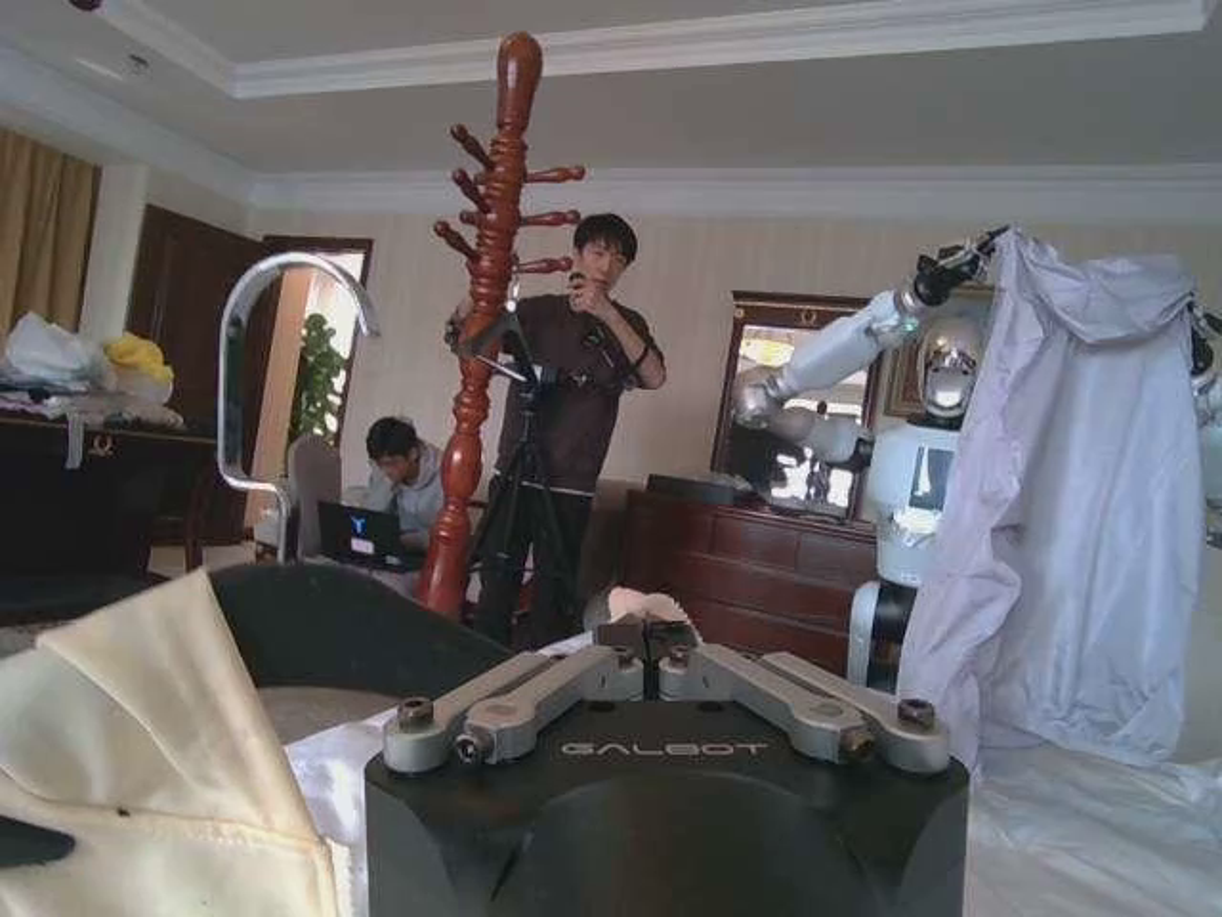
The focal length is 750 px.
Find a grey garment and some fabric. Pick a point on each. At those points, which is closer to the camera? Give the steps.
Grey garment: at (413, 501), depth ≈ 328.9 cm
Fabric: at (1054, 606), depth ≈ 112.2 cm
Depths: 112.2 < 328.9
Closer: fabric
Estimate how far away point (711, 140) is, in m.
3.418
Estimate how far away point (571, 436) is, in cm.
234.4
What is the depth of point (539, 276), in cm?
413.2
